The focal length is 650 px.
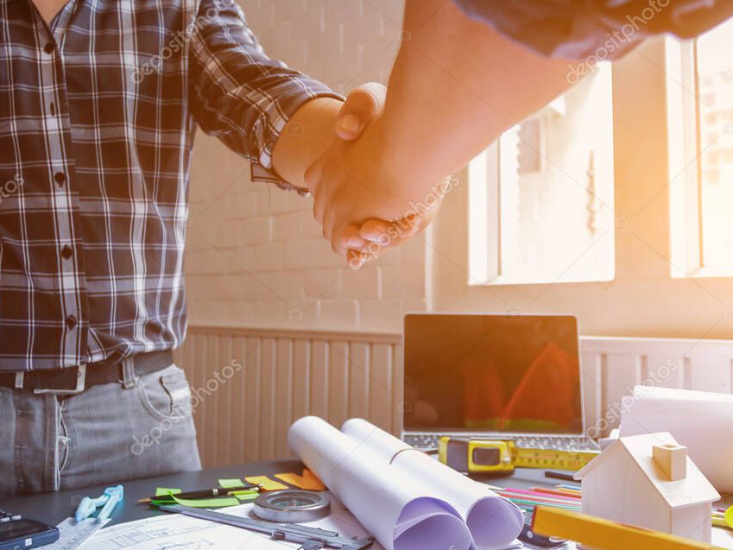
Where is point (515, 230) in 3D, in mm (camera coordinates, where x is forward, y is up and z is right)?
(1886, 128, 434)

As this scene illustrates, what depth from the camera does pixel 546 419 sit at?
128cm

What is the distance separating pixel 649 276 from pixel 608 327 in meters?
0.15

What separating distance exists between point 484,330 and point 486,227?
0.60 metres

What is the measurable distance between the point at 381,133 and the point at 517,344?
37.1 inches

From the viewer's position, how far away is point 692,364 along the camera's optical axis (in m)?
1.35

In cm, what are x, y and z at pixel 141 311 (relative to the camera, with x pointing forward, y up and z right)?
(99, -6, -35)

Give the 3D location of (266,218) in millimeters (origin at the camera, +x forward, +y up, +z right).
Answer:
(2401, 212, -373)

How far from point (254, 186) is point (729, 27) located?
1.62m

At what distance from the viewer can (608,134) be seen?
1.61m

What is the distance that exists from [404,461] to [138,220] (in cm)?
55

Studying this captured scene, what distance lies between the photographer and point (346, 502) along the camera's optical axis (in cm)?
78

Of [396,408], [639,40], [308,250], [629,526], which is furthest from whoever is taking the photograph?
[308,250]

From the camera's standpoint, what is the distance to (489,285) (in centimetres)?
178

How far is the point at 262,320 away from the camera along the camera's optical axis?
95.1 inches

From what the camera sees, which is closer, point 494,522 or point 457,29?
point 457,29

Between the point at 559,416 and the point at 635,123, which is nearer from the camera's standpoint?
the point at 559,416

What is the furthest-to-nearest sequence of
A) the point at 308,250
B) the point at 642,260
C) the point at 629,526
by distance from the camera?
the point at 308,250 > the point at 642,260 > the point at 629,526

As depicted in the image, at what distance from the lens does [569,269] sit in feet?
5.57

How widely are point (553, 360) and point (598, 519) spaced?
0.71 m

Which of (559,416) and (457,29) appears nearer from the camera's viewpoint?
(457,29)

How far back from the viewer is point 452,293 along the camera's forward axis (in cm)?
186

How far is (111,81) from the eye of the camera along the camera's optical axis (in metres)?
1.00
